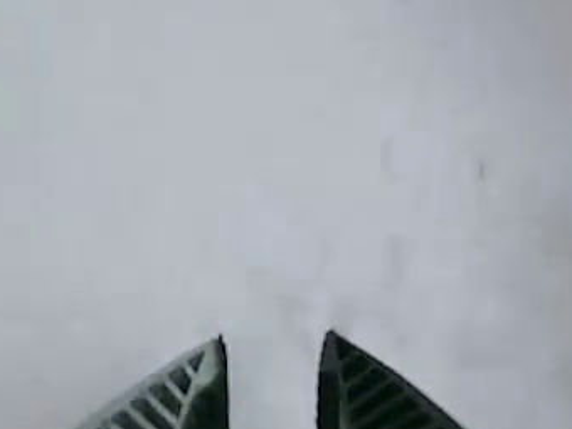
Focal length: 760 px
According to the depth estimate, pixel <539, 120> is 21 cm from the camera.
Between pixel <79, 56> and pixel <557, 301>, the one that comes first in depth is pixel <557, 301>.
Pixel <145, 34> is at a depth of 28 cm.
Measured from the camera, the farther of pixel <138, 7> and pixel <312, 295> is pixel <138, 7>.
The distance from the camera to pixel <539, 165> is 20 cm.
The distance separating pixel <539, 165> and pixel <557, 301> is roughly 4 cm.
